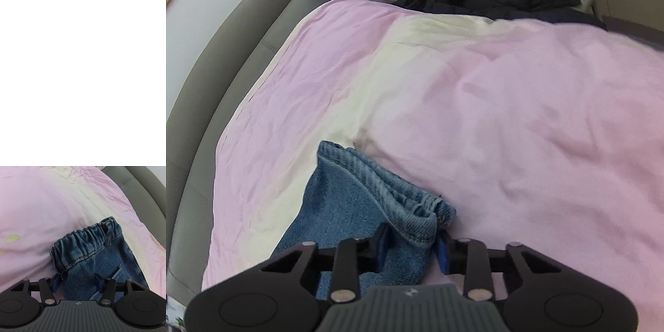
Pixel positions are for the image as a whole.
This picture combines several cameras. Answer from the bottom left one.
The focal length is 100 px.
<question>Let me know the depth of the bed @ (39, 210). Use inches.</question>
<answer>7.1 in</answer>
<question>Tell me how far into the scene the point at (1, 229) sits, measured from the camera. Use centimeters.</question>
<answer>11.7 cm</answer>
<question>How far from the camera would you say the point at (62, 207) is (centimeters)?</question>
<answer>22.5 cm</answer>
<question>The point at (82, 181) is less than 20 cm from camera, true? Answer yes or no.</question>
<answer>No</answer>
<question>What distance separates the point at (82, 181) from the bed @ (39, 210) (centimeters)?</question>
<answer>29.4 cm</answer>
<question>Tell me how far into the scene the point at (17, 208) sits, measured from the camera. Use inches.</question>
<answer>5.8 in</answer>
